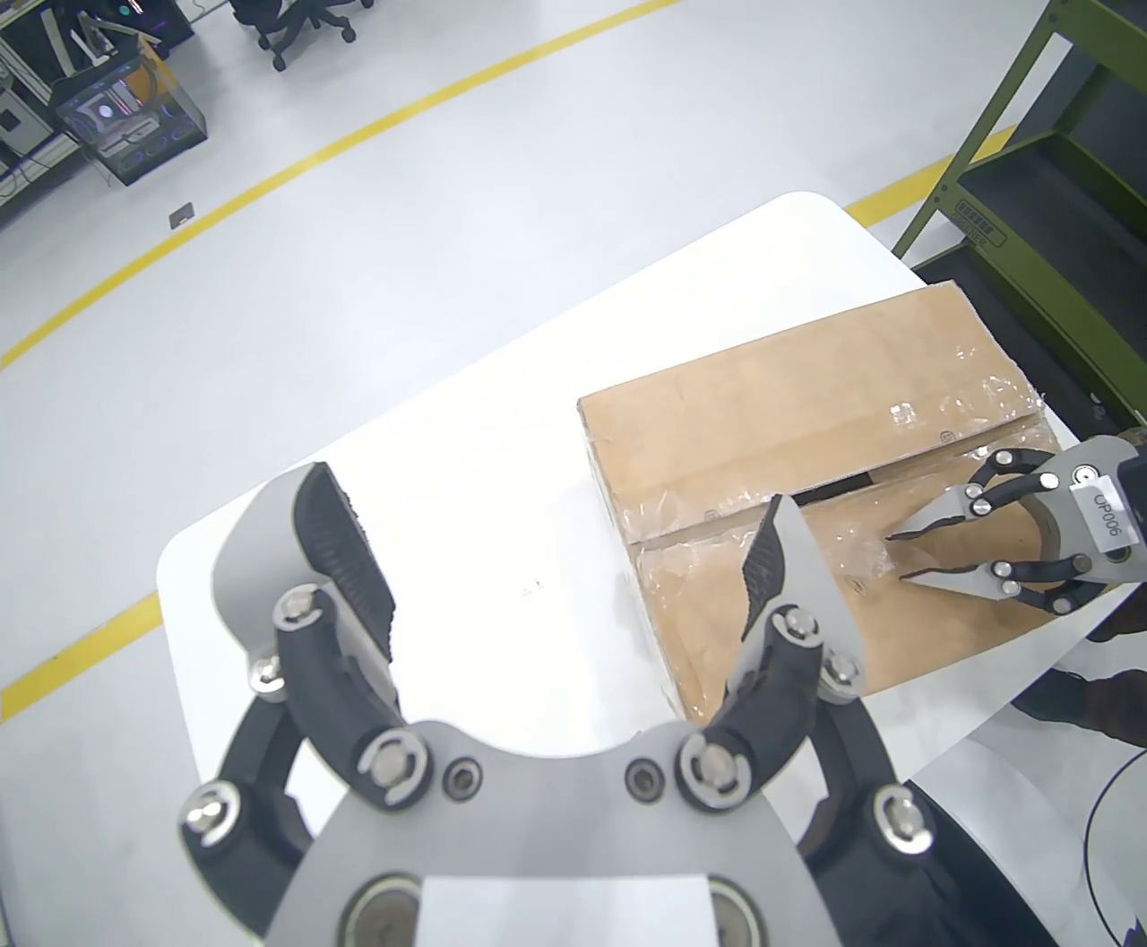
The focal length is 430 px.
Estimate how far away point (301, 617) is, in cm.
7.1
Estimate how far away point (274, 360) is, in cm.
134.1
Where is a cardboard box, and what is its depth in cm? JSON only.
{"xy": [885, 403], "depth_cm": 28.3}
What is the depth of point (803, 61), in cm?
154.5
